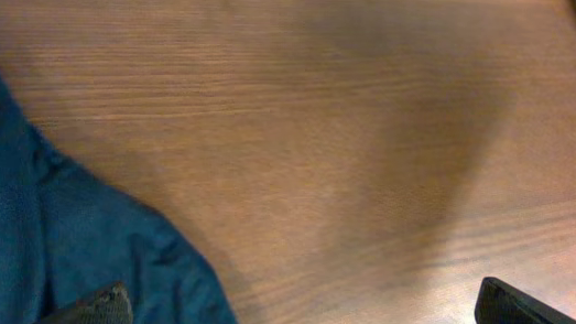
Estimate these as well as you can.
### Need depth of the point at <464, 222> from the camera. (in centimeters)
33.6

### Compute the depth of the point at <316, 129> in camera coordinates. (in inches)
12.4

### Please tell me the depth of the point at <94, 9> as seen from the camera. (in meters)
0.286

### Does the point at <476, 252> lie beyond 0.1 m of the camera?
Yes

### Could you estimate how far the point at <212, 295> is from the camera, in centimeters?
24.7

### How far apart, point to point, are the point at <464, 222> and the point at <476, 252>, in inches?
1.2

